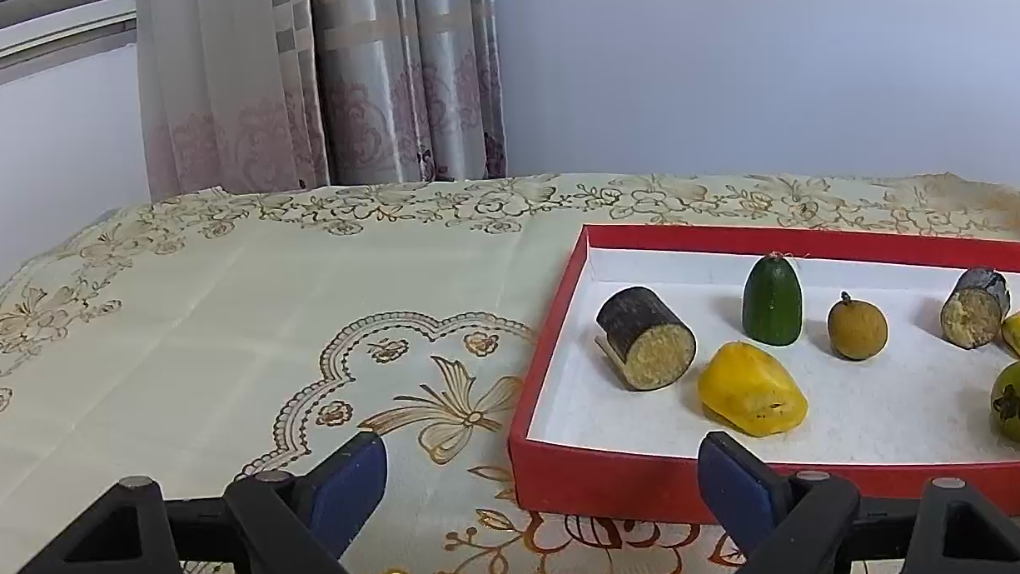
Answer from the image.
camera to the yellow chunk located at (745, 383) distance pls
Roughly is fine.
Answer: Roughly 9 inches
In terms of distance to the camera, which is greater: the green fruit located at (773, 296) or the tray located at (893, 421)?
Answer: The green fruit
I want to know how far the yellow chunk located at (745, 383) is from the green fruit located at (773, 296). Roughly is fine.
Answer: Roughly 3 inches
